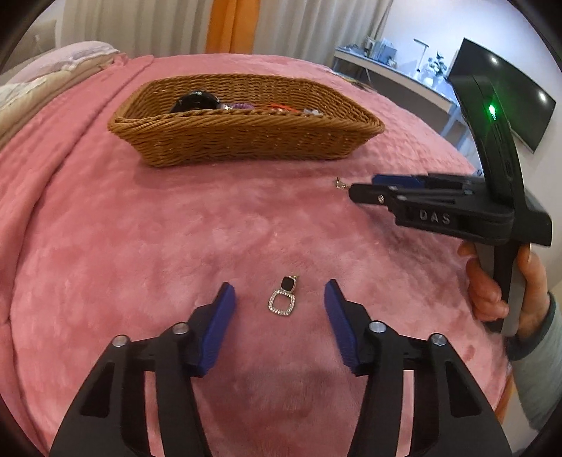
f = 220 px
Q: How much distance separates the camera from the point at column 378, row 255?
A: Approximately 15.9 centimeters.
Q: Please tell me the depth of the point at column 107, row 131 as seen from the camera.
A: Approximately 20.8 centimeters.
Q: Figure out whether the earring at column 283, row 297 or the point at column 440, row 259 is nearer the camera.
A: The earring at column 283, row 297.
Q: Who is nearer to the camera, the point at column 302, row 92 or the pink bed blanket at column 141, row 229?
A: The pink bed blanket at column 141, row 229.
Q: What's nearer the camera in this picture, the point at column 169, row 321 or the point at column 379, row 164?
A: The point at column 169, row 321.
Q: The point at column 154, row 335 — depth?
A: Approximately 9.3 centimeters.
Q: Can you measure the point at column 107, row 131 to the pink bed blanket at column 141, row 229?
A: Approximately 21.8 centimeters.
